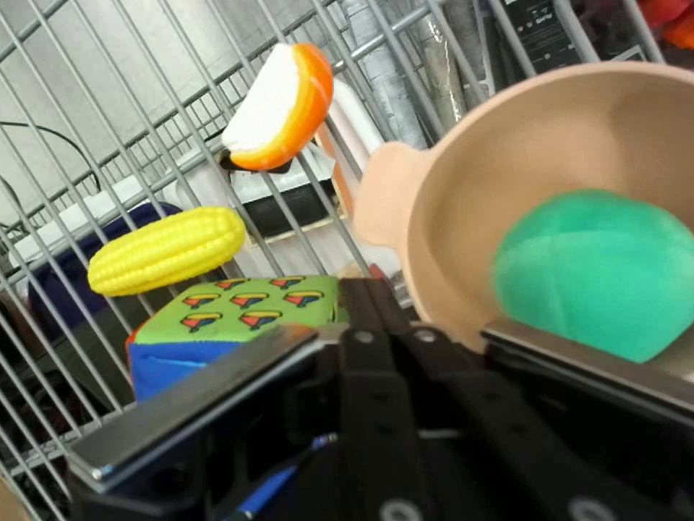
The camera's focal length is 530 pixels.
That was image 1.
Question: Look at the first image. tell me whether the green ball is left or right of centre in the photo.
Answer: right

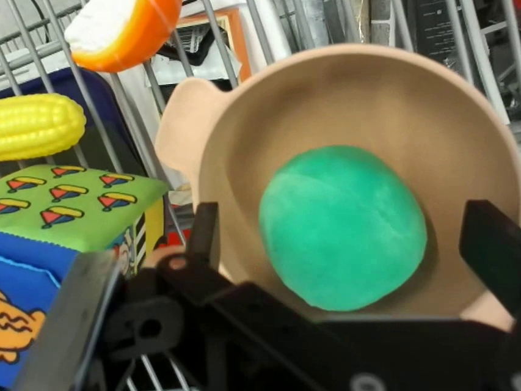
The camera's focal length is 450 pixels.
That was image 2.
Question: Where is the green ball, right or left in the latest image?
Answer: right

